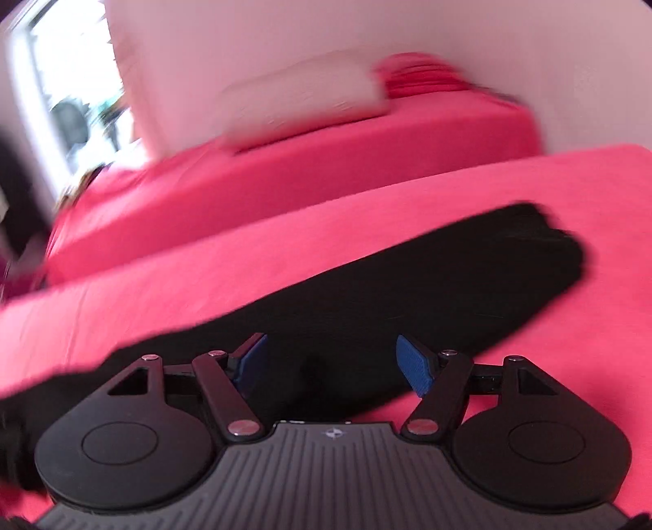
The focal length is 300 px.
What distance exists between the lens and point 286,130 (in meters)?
0.76

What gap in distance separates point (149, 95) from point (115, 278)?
4.077ft

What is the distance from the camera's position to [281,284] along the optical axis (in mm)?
268

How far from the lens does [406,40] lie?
3.443 ft

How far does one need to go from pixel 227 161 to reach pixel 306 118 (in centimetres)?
26.2

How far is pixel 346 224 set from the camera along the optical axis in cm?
31.3

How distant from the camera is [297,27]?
1.01 m

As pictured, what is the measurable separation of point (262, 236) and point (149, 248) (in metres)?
0.66

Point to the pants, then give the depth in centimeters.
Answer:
(428, 277), 21.0 centimeters

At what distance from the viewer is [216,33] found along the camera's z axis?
0.99 meters

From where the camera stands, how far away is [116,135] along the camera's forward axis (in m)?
2.61

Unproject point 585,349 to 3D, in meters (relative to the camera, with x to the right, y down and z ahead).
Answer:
(0.155, 0.053, 0.135)

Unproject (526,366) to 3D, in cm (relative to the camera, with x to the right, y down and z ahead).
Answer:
(6.0, 3.2, 7.7)

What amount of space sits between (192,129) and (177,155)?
19.8 centimetres

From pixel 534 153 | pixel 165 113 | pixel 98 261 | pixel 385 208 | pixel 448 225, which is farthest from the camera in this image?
pixel 165 113

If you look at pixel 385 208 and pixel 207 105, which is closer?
pixel 385 208

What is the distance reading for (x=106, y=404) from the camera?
0.171ft

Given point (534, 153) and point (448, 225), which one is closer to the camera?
point (448, 225)
